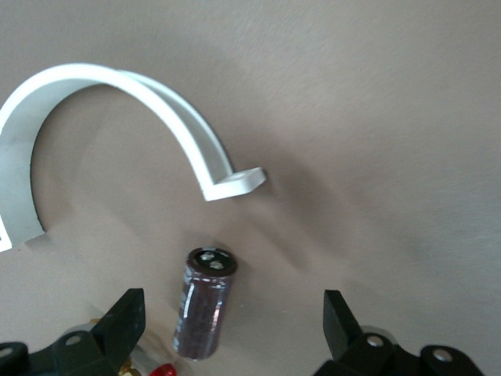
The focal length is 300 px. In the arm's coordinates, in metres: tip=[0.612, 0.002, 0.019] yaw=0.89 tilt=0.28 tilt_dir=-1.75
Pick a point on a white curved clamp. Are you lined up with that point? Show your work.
White curved clamp: pixel (239, 180)
Where the gripper would land: (246, 281)
Offset right in the picture ≈ 0.005 m (measured in the arm's xy plane; from this camera angle, the point appears left of the landing spot)
Offset up in the picture ≈ 0.070 m
Picture right, in the arm's axes = (cos(yaw), sin(yaw)) = (cos(0.89), sin(0.89)) = (0.629, 0.777)
Picture up, in the arm's axes = (-sin(yaw), cos(yaw)) = (-0.777, 0.629)
Move = offset right × picture right + offset up × picture up = 0.005 × (0.629, 0.777) + 0.070 × (-0.777, 0.629) = (-0.051, 0.048) m
Target = tip + move = (0.612, 0.002) + (-0.051, 0.048) = (0.561, 0.050) m
Length of the move = √((-0.051)² + 0.048²) = 0.070 m
Lined up (within 0.02 m)? 0.070 ≥ 0.02, so no
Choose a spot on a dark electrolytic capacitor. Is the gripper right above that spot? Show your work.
Dark electrolytic capacitor: pixel (205, 301)
Where the gripper would land: (246, 281)
Offset right in the picture ≈ -0.017 m
Offset up in the picture ≈ 0.000 m
Picture right, in the arm's axes = (cos(yaw), sin(yaw)) = (cos(0.89), sin(0.89)) = (0.629, 0.777)
Picture up, in the arm's axes = (-sin(yaw), cos(yaw)) = (-0.777, 0.629)
Move = offset right × picture right + offset up × picture up = -0.017 × (0.629, 0.777) + 0.000 × (-0.777, 0.629) = (-0.011, -0.013) m
Target = tip + move = (0.612, 0.002) + (-0.011, -0.013) = (0.601, -0.011) m
Length of the move = √((-0.011)² + (-0.013)²) = 0.017 m
Lined up (within 0.02 m)? 0.017 < 0.02, so yes
